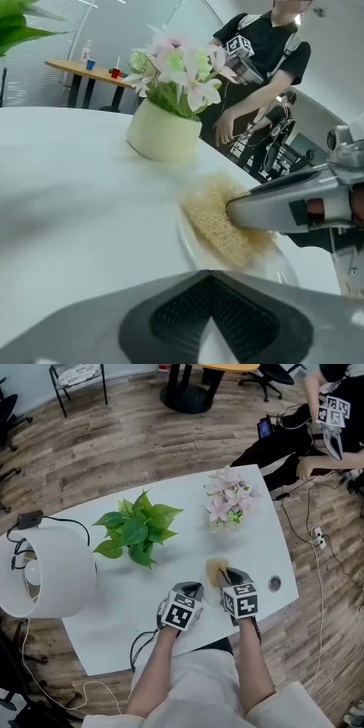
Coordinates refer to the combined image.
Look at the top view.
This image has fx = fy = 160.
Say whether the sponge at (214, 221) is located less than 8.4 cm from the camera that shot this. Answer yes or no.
No
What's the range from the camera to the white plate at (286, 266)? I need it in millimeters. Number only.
168
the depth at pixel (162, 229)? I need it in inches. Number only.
5.8
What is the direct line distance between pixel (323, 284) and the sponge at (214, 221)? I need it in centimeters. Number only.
22.7
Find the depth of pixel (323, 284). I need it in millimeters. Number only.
162
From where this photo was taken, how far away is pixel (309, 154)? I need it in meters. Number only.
2.212
